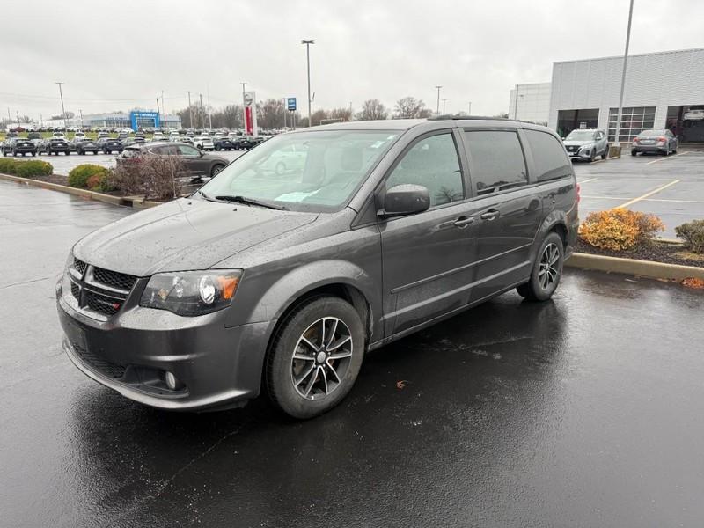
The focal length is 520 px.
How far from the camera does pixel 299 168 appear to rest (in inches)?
160

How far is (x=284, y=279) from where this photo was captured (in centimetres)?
299

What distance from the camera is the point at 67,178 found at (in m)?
19.3

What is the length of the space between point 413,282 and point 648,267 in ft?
13.8

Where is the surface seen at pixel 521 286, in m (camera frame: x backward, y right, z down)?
(-5.40, 1.76, 0.23)

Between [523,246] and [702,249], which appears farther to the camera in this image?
[702,249]

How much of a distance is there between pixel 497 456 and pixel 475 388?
2.66 ft

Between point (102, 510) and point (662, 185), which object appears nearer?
point (102, 510)

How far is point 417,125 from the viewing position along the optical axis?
13.1ft

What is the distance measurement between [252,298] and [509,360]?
7.72ft

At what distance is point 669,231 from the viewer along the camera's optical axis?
9055 mm

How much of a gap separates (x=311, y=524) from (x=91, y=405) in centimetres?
193

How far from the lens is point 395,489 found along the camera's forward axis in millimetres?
2695

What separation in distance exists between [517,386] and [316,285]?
174 cm

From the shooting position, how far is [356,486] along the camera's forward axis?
8.94ft

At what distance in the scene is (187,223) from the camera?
11.3ft

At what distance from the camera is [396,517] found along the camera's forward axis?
2.51 meters

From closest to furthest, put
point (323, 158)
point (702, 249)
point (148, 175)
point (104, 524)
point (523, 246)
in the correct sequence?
point (104, 524) < point (323, 158) < point (523, 246) < point (702, 249) < point (148, 175)

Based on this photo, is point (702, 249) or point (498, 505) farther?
point (702, 249)

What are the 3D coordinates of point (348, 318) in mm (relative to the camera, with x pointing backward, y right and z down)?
(-3338, -20, 347)

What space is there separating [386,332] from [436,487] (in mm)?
1203

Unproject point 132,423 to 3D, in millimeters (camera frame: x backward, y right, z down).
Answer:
(-3303, -1395, 1015)

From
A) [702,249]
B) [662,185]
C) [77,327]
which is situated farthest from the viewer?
[662,185]
